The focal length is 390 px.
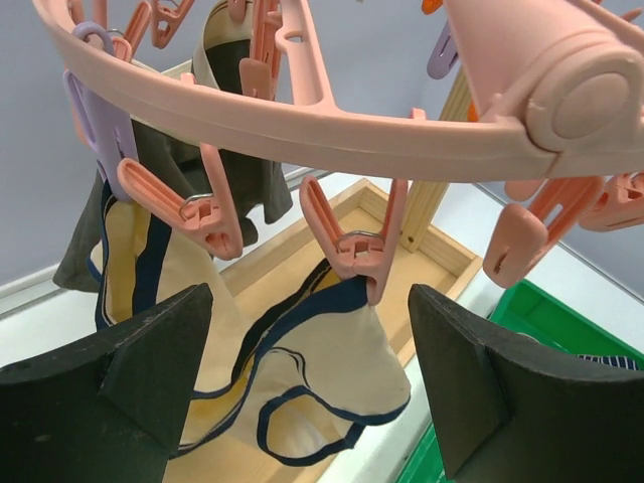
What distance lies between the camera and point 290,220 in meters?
0.637

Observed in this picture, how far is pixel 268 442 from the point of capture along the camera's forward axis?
0.288 metres

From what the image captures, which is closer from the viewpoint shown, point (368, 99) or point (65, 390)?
point (65, 390)

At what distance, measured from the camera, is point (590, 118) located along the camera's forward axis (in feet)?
0.284

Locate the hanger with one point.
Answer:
(303, 121)

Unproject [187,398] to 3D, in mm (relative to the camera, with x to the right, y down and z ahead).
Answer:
(-44, 49, 127)

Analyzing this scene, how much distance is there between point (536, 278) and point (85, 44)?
0.710 metres

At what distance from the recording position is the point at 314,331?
0.543 ft

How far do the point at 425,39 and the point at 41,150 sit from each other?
0.671m

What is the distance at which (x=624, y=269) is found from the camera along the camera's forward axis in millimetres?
730

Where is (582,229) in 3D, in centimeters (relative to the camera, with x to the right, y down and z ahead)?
(49.8, -3.3, 75.5)

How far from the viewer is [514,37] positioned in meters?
0.093

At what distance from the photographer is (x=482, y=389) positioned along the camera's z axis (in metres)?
0.084

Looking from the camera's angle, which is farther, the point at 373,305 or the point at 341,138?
the point at 373,305

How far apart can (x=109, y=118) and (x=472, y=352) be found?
0.157 m

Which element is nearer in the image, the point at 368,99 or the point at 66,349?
the point at 66,349

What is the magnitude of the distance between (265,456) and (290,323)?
31.0 cm

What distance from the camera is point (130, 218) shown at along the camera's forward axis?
7.70 inches
